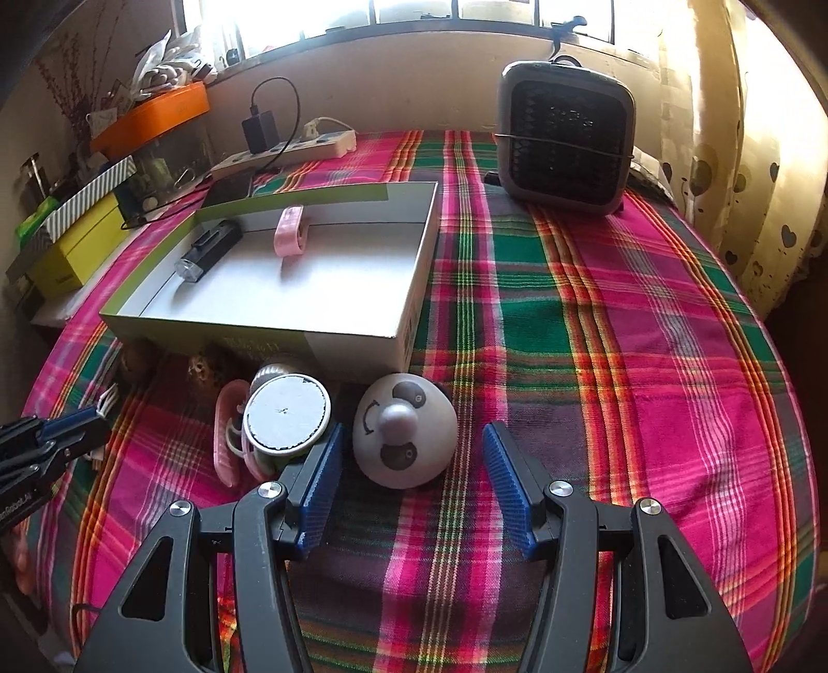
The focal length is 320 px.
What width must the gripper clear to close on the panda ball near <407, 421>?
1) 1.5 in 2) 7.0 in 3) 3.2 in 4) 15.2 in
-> 1
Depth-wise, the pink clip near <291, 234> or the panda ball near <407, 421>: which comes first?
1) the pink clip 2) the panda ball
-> 2
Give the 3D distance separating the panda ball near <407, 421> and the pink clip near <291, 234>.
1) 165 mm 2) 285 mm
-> 1
